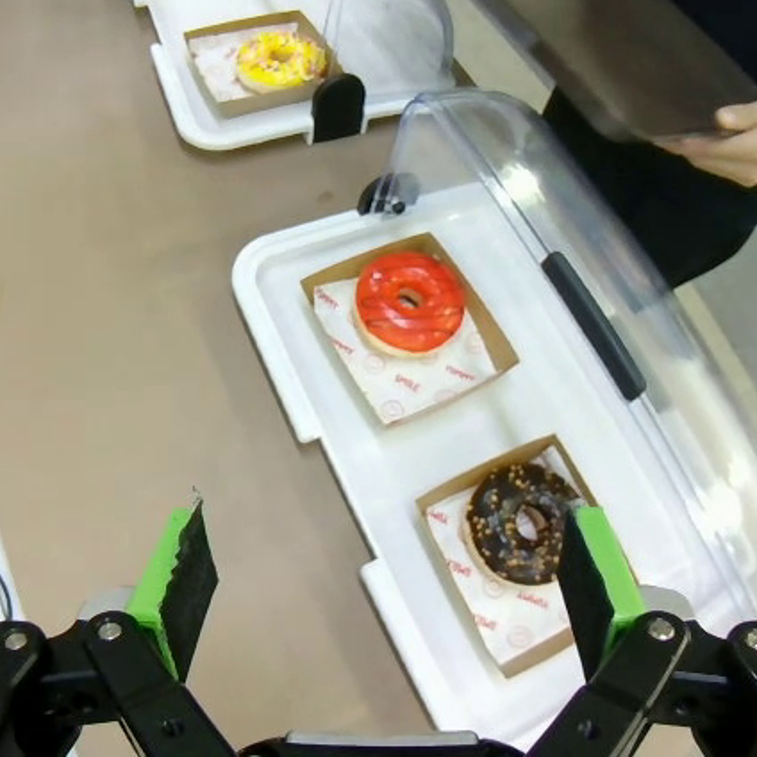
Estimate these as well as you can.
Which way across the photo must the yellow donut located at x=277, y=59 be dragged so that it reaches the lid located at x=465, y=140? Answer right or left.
right
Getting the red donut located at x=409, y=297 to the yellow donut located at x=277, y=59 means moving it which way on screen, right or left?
left
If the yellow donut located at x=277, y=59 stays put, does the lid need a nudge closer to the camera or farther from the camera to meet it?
farther
